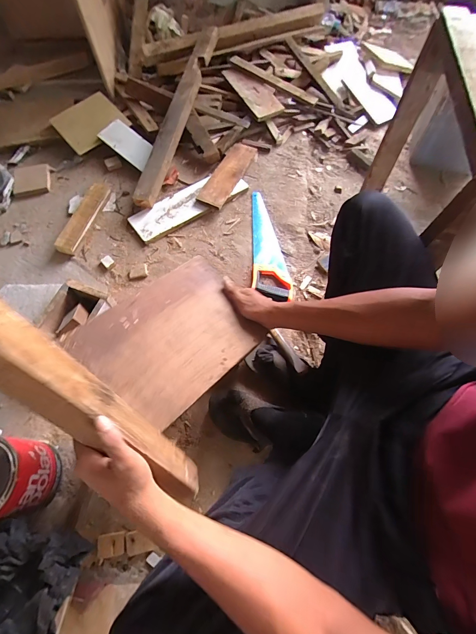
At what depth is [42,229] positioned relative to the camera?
0.992 m

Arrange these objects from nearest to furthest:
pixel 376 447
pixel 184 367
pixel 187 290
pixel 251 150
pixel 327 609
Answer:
pixel 327 609
pixel 376 447
pixel 184 367
pixel 187 290
pixel 251 150

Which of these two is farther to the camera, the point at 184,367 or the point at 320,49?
the point at 320,49

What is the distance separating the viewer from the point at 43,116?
119.7 centimetres

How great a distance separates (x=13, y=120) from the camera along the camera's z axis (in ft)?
3.874

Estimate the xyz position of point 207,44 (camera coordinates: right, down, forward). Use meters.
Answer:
(-0.120, -1.076, 1.212)

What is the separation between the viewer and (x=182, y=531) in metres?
0.345

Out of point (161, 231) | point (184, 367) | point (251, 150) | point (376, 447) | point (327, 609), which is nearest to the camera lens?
point (327, 609)

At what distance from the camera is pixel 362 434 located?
0.429m

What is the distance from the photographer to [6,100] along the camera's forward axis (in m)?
1.167

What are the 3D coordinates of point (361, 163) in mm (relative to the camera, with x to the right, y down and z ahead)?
(479, -593, 1189)

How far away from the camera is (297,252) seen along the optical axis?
988 millimetres

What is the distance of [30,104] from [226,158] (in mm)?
818

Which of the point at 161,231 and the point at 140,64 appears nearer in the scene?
the point at 161,231

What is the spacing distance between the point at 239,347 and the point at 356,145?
1062 mm

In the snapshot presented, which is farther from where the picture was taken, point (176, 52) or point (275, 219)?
point (176, 52)

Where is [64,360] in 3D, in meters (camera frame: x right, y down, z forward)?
(-0.193, 0.049, 0.343)

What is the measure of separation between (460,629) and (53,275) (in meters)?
1.090

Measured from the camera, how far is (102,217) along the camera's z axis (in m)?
1.007

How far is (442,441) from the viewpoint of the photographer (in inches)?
12.54

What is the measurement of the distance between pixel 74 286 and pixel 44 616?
63.5cm

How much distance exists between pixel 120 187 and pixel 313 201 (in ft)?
2.207

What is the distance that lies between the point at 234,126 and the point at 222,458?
1.098 m
